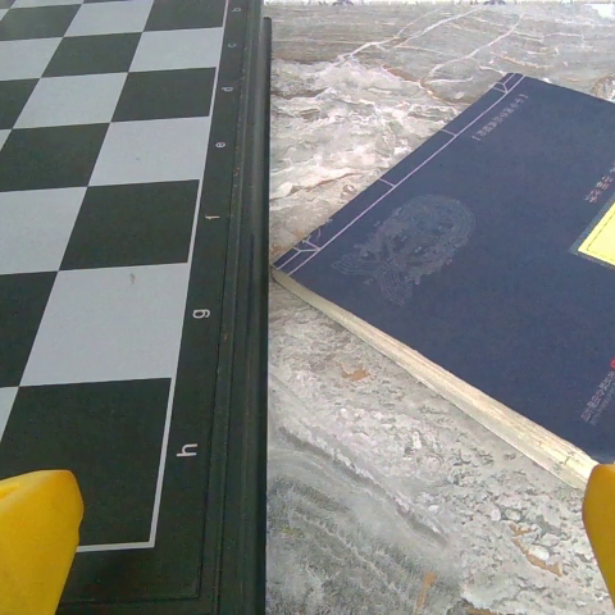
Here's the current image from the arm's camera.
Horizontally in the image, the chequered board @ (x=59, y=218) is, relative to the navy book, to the left.
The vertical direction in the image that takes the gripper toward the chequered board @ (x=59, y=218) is up.
